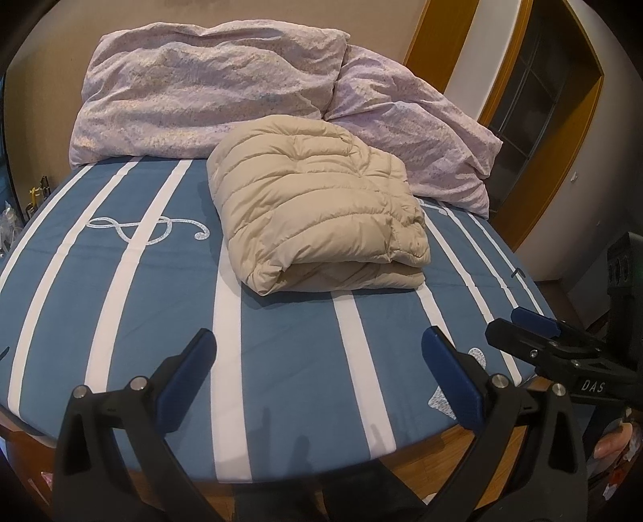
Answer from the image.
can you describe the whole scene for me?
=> it's a bedroom view of a bed covered in a blue sheet with white stripes, with pale lilac patterned bedding piled at the far end. a beige quilted bundle lies folded near the middle. black gripper arms with blue pads reach in from the bottom and right, and there's a wood-framed doorway or cabinet on the right.
Range to the beige puffer jacket at (x=318, y=209)? I need it in centimeters.
=> 24.7
Work out how far pixel (x=264, y=304) is from the beige puffer jacket at (x=318, y=209). I need it in centimeters.
=> 11.3
Is the gap between the camera and pixel (x=264, y=304) smaller than 47 cm? (yes/no)
=> yes
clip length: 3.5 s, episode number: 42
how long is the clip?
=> the clip is 3.5 seconds long.
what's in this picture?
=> a folded beige quilted item sits on a bed with a blue and white striped sheet, with black gripper jaws in the foreground.
hey which is further back, pixel (x=348, y=89) or pixel (x=417, y=357)
=> pixel (x=348, y=89)
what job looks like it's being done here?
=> it looks like a puffy beige garment or cover is being folded on a bed.
